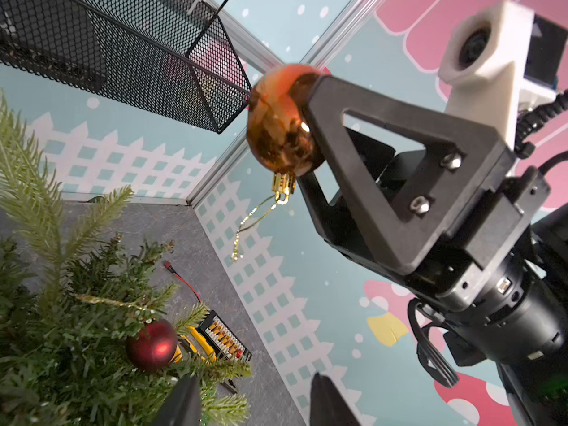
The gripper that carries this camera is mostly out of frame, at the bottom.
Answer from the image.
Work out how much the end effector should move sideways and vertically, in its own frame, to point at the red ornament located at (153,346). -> left 5.1 centimeters and down 2.5 centimeters
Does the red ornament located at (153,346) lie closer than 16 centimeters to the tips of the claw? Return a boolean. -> true
